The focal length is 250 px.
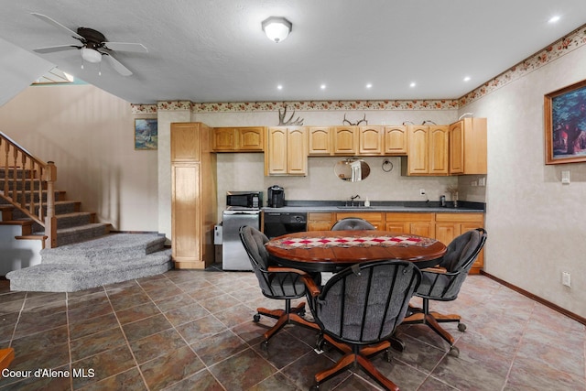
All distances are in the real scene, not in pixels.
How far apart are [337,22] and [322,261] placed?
221 cm

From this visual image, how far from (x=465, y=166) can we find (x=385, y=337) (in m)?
3.38

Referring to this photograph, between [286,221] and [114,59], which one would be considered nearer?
[114,59]

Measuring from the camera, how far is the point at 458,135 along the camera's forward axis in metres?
3.95

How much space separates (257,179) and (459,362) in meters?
3.72

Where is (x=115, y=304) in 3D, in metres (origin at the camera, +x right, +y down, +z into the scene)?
(-1.99, 1.23, 2.87)

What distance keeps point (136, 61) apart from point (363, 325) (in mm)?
3781

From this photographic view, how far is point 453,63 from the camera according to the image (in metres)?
3.22

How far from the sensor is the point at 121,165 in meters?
5.05

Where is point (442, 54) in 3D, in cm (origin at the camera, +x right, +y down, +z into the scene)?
(177, -166, 301)

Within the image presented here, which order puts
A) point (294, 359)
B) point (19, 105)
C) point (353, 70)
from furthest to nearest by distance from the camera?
point (19, 105)
point (353, 70)
point (294, 359)

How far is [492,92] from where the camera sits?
3.68 m

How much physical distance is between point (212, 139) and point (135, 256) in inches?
88.5

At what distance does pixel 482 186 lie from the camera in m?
3.88

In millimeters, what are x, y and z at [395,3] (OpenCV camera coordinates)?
(867, -1633, 2164)

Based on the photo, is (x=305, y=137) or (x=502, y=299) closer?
(x=502, y=299)

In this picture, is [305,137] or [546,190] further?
[305,137]

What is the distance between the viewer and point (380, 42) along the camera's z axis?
2760mm

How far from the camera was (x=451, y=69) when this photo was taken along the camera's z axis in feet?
11.1

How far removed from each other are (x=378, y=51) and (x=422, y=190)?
2.60 m

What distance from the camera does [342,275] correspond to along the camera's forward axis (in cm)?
140

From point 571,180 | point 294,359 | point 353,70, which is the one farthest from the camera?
point 353,70

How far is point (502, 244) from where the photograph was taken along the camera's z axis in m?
3.49
